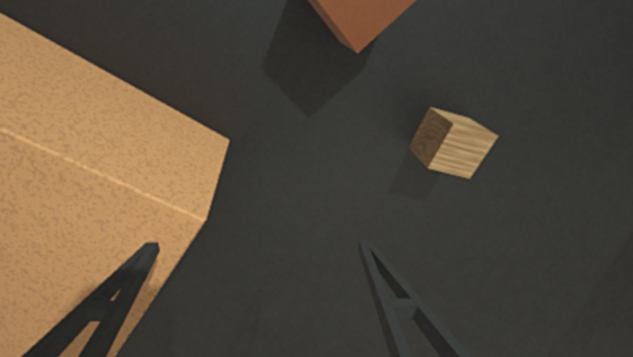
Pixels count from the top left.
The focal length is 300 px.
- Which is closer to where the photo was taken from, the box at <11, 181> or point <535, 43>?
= box at <11, 181>
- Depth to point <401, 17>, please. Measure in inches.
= 6
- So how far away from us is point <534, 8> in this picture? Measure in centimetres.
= 16
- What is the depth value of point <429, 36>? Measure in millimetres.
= 163
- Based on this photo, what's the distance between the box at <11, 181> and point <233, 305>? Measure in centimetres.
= 20
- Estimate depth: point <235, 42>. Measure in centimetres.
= 15
